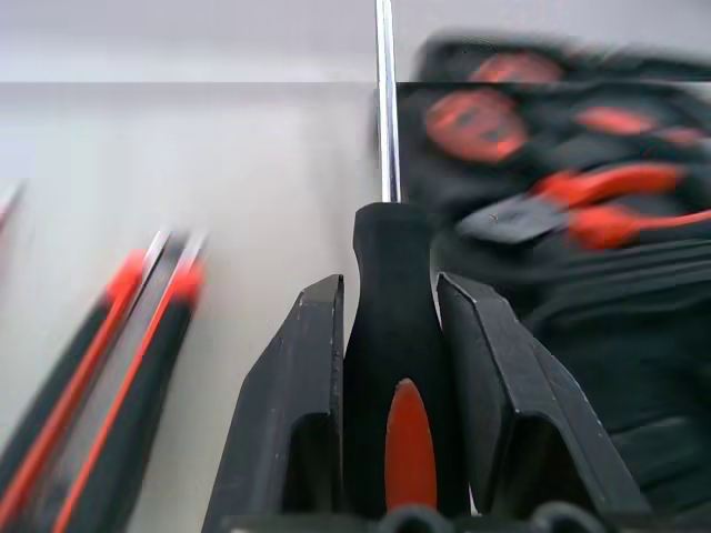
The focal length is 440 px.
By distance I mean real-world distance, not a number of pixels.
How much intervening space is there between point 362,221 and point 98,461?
8.1cm

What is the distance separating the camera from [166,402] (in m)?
0.120

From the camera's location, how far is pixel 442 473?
70mm

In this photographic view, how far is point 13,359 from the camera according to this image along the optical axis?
0.120 metres

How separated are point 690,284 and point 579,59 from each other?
0.154 metres

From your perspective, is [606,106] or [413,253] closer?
[413,253]

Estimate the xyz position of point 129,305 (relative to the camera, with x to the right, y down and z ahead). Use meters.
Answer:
(-0.067, 0.010, 0.129)

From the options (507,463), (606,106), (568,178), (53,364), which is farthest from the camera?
(606,106)

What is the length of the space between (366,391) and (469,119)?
155mm

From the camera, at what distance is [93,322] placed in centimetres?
12.0

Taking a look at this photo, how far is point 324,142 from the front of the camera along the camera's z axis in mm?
204

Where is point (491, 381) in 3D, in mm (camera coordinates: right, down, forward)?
(20, 16, 65)

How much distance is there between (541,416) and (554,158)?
0.161 metres

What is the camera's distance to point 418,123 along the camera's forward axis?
0.631ft

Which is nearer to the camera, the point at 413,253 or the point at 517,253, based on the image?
the point at 413,253

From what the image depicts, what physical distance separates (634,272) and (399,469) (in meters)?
0.126

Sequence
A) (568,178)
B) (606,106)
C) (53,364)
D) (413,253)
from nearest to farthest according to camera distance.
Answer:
(413,253) → (53,364) → (568,178) → (606,106)

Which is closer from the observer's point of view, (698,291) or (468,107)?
(698,291)

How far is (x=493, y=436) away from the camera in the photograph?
0.206 ft

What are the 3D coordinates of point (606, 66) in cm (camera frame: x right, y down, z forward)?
(14.3, -11.8, 24.4)

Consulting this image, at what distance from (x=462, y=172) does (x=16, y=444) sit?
0.164 metres

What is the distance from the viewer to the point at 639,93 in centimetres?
23.9

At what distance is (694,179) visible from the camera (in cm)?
19.9
